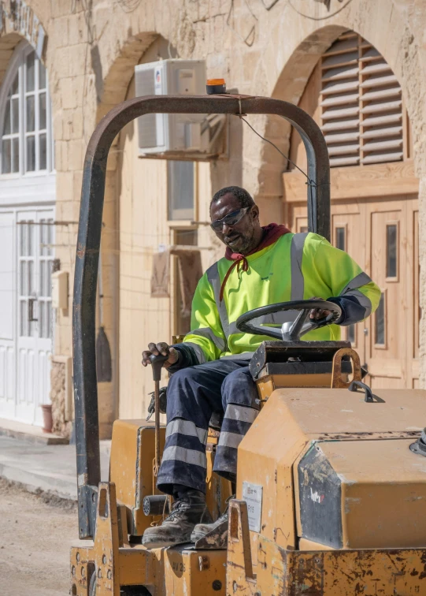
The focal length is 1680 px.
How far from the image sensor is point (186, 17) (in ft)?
48.5

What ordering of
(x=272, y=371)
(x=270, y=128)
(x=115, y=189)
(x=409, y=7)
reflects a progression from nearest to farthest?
(x=272, y=371) < (x=409, y=7) < (x=270, y=128) < (x=115, y=189)

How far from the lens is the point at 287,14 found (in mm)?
13124

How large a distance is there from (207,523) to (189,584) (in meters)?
0.41

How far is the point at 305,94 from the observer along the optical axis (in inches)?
530

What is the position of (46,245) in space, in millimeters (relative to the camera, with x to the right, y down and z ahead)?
(-1728, -545, 17425)

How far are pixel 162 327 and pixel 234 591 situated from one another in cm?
1043

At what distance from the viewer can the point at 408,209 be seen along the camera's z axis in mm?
12057

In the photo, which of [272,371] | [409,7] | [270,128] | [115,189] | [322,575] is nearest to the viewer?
[322,575]

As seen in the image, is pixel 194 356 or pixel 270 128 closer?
pixel 194 356

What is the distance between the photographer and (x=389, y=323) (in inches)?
486

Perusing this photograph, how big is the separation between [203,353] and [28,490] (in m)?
7.02

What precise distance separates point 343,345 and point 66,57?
11545mm

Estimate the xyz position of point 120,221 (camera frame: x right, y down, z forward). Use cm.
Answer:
(-92, -76, 1678)

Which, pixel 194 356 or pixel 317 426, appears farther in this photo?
pixel 194 356

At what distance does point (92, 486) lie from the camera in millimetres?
6806

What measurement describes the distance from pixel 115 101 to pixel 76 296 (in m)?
9.75

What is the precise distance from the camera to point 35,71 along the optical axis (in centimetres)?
1917

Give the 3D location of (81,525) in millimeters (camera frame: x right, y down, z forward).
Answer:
(-544, 939, 6929)

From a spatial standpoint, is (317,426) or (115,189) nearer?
(317,426)

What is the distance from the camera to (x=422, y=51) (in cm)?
1106

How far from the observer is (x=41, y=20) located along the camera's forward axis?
1789cm

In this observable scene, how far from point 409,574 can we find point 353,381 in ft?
3.89
